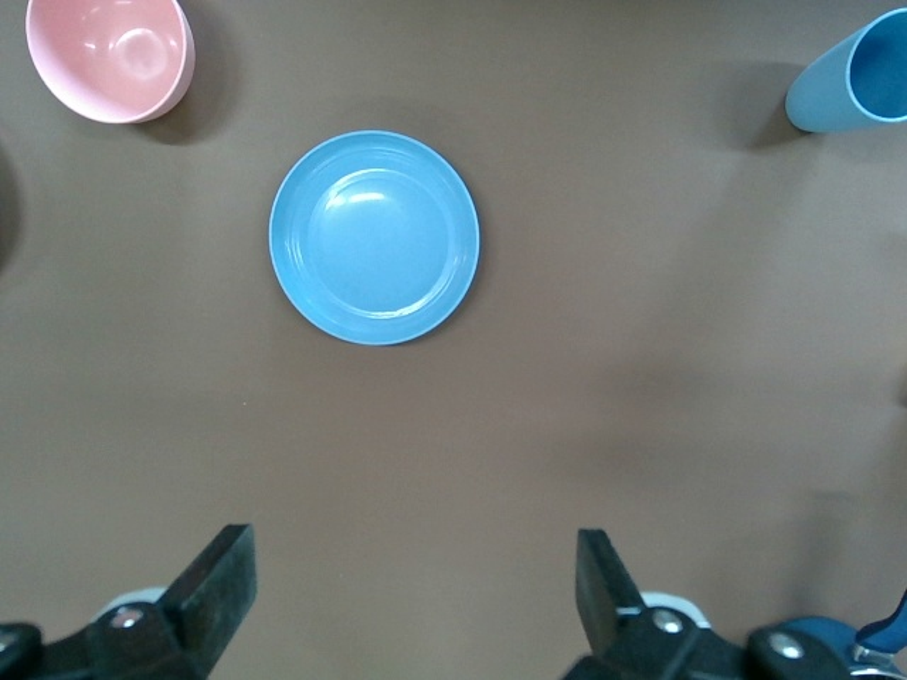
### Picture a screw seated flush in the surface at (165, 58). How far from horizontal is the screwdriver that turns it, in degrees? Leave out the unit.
76

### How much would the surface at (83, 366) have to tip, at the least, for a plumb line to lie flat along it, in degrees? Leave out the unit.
90

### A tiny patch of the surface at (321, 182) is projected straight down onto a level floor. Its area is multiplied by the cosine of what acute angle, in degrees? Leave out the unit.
15

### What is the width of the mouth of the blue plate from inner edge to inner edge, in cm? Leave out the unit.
18.7

